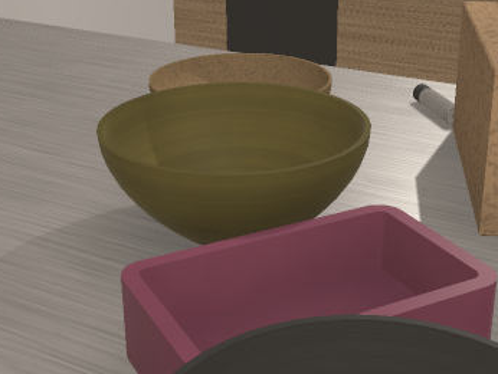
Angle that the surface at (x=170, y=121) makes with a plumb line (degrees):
23
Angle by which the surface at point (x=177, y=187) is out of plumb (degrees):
12
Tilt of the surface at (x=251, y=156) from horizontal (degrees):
48
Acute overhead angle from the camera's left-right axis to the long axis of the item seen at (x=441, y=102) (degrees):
76
